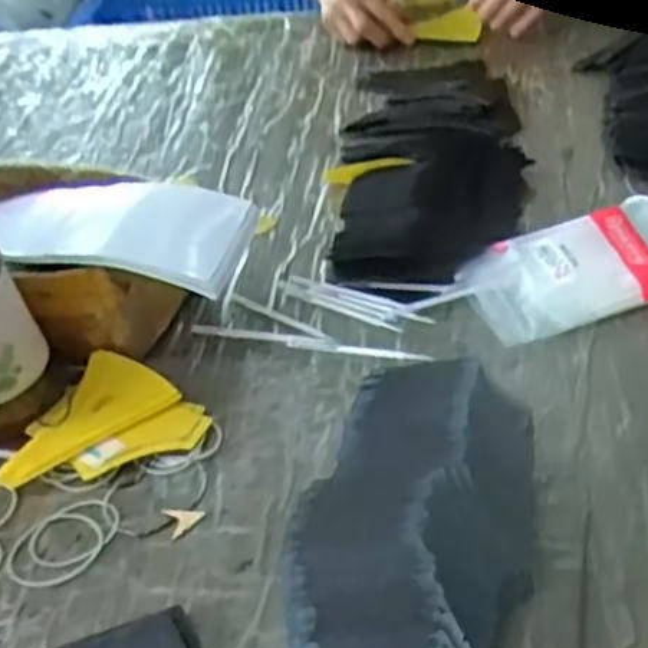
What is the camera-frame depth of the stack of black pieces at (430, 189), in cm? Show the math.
Edges: (430, 67), (430, 285)
True size across the view ≈ 20.0 cm
Size in the image = 285 - 67 = 218 px
Focal length ≈ 860 px
Distance = focal length × true size / size in the image = 860 × 20.0 / 218 = 78.9 cm
